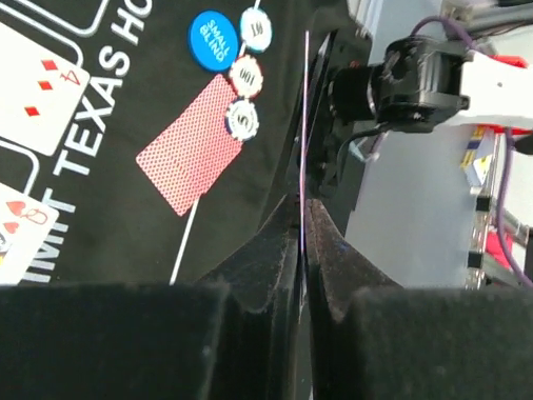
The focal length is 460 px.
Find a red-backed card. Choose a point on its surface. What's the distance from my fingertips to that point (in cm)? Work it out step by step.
Where the fingertips would meet: at (301, 206), depth ≈ 14.9 cm
Red-backed card: at (194, 150), depth ≈ 38.1 cm
Ahead = object depth - fingertip depth = 38.1 - 14.9 = 23.2 cm
Right of the fingertips ≈ -9.3 cm
Down from the fingertips ≈ -1.9 cm
Distance = sqrt(ahead^2 + right^2 + down^2) = sqrt(23.2^2 + (-9.3)^2 + (-1.9)^2) = 25.1 cm
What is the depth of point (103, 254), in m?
0.323
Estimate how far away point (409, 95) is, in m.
0.416
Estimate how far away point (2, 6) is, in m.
0.276
